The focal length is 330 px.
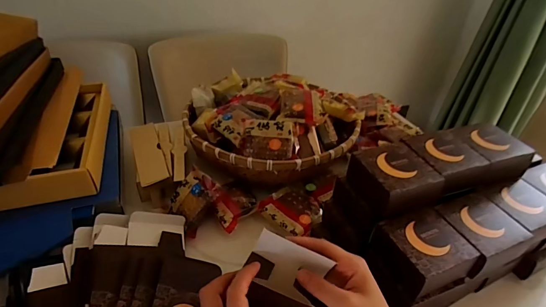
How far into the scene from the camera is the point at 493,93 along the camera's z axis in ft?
4.093

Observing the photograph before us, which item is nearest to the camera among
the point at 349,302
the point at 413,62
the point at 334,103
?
the point at 349,302

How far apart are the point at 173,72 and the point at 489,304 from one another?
3.135 ft

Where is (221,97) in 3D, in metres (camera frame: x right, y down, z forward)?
(-0.115, -0.125, 0.736)

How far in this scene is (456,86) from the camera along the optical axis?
1411 millimetres

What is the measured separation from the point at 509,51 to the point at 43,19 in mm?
1675

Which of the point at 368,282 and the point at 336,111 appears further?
the point at 336,111

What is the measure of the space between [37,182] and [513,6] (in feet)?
4.818

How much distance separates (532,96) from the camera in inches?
48.13

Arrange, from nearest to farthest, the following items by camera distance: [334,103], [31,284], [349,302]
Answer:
[349,302] → [31,284] → [334,103]

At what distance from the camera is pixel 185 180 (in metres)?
0.572

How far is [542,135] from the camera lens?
915 mm

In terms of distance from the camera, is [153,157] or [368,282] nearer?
[368,282]

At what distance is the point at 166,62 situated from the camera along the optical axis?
101.1cm

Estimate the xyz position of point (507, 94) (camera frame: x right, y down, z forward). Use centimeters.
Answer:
(87.1, -22.0, 123.5)

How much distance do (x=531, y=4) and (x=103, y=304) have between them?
1.444m

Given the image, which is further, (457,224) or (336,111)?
(336,111)

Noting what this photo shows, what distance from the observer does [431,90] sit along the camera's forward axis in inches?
72.86

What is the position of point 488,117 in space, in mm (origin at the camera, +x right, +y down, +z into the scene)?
(822, -138, 1269)

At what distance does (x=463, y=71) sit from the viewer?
1.364m

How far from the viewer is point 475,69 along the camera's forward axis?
129.7cm

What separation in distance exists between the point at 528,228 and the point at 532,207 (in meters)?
0.049

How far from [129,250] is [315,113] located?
14.59 inches
